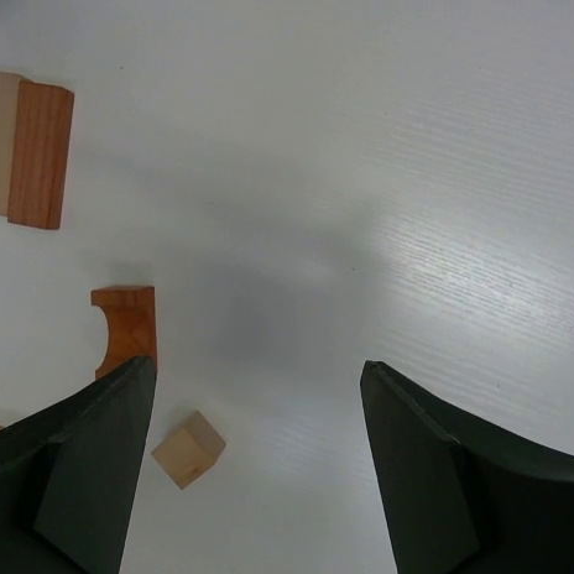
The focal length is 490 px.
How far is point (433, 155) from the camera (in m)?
0.277
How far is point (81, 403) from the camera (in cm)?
10.3
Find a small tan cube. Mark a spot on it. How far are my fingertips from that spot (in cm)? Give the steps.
Where the fingertips would meet: pixel (253, 373), depth ≈ 14.9 cm
Small tan cube: pixel (192, 450), depth ≈ 29.5 cm
Forward = object depth - fingertip depth = 29.5 - 14.9 = 14.6 cm
Right of the fingertips ≈ -4.0 cm
Down from the fingertips ≈ 6.8 cm
Total distance = sqrt(forward^2 + right^2 + down^2) = sqrt(14.6^2 + (-4.0)^2 + 6.8^2) = 16.6 cm
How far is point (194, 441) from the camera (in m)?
0.295
